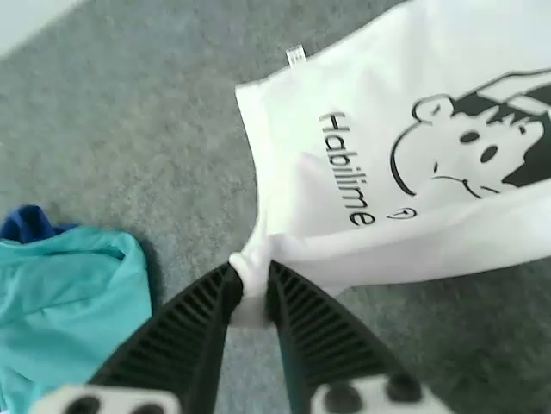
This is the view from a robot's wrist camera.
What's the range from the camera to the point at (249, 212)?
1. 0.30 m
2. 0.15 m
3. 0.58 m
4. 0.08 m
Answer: 1
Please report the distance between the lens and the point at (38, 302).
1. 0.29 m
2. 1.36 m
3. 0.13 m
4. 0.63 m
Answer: 1
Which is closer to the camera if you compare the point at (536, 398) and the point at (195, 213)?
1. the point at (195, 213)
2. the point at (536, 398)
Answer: 2
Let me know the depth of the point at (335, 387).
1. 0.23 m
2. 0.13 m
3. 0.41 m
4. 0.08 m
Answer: 4
